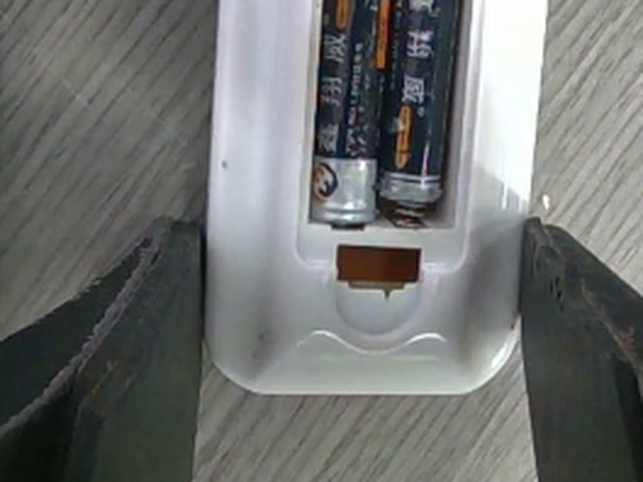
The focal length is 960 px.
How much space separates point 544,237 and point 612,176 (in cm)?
3.8

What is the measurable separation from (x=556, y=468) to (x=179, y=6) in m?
0.088

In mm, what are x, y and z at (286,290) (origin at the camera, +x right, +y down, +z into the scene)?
(-5, 7, 143)

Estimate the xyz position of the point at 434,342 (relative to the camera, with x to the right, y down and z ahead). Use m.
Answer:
(0.017, 0.015, 0.147)

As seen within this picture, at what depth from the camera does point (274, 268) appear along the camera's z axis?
5.59 inches

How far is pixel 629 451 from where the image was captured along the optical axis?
8.1 cm

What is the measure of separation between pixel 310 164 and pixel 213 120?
1.6 centimetres

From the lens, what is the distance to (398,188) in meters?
0.140

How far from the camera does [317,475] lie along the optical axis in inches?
6.60

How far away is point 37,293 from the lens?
0.156 metres

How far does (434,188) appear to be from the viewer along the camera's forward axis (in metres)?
0.141

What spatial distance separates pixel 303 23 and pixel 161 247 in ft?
0.120

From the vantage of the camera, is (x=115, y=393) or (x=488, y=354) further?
(x=488, y=354)

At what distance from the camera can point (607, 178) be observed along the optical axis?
16.1 centimetres

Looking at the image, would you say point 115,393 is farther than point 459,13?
No

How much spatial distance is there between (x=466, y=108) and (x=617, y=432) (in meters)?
0.065

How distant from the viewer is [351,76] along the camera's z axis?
0.136m

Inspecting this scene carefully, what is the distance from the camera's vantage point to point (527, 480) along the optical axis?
0.171 m

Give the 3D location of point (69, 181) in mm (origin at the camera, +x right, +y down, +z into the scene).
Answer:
(-39, -10, 153)

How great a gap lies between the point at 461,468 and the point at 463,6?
0.265 feet
